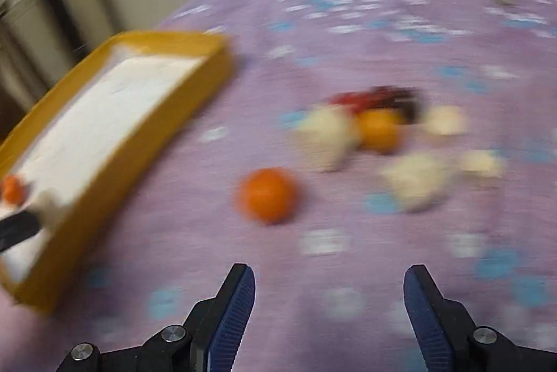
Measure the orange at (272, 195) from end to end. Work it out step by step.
Real span ≈ 3.5 cm
Edges: (238, 195), (298, 195)
Span in the image = 298 − 238 = 60 px
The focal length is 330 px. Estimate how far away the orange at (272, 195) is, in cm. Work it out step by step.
Depth = focal length × real span ÷ span in the image = 330 × 3.5 ÷ 60 = 19.2 cm
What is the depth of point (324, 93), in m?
0.27
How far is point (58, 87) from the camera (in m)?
0.30
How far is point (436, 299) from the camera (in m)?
0.09
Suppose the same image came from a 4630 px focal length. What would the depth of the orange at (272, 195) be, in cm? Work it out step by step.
Depth = focal length × real span ÷ span in the image = 4630 × 3.5 ÷ 60 = 270.1 cm
